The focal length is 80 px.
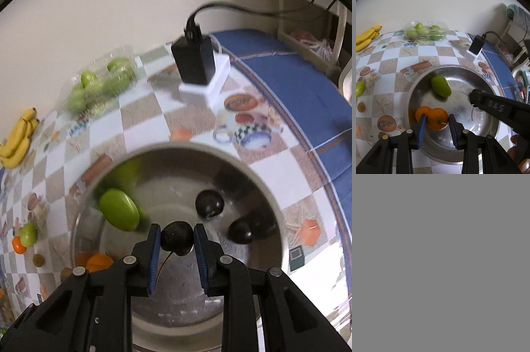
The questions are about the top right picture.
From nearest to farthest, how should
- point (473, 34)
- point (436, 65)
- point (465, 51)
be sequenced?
point (436, 65)
point (465, 51)
point (473, 34)

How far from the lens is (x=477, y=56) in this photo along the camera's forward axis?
27.3 centimetres

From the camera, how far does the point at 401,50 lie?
24.5 cm

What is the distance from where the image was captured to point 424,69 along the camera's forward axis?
22.7 centimetres

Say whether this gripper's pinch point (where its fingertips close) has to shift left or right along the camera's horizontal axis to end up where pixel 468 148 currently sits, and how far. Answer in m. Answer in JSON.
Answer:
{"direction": "right", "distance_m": 0.032}

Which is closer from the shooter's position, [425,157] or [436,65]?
[425,157]

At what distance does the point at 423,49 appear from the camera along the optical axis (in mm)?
269

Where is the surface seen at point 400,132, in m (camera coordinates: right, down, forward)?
(-0.090, 0.095, 0.140)

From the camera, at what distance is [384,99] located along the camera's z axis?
0.163 m

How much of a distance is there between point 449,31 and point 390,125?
498 millimetres

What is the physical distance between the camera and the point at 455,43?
330 mm

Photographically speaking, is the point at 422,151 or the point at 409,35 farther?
the point at 409,35

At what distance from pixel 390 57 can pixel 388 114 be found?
187 millimetres

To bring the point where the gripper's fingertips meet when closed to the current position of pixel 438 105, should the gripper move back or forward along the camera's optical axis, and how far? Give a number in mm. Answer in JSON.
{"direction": "forward", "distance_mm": 59}

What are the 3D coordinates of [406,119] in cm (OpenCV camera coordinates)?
(-6.4, 5.7, 12.9)

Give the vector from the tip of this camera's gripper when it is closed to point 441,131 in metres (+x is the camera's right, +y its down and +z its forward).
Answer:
(0.007, 0.050, 0.033)

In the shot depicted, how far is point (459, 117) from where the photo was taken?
0.602ft

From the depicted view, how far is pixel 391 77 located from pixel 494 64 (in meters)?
0.423

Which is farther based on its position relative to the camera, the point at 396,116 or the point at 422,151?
the point at 396,116

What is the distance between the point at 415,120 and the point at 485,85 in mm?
204

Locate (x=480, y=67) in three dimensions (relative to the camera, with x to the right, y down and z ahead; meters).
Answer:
(0.144, -0.075, 0.288)

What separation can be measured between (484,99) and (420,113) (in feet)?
0.368

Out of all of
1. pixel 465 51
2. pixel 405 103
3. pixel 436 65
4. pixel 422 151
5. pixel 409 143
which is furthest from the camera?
pixel 465 51

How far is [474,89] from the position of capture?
0.692ft

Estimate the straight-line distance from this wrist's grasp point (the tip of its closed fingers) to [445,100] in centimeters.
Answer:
7.4

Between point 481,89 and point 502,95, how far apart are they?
12.0 centimetres

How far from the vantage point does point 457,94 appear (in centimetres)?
21.1
